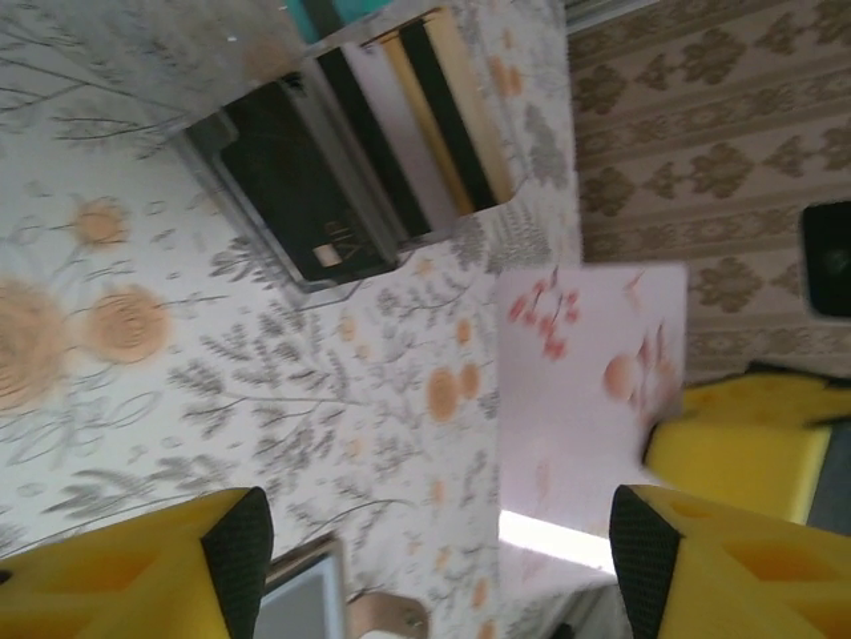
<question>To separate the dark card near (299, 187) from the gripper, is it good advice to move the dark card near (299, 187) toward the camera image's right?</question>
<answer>No.</answer>
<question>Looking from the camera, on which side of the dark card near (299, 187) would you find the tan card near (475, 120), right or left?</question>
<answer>Right.</answer>
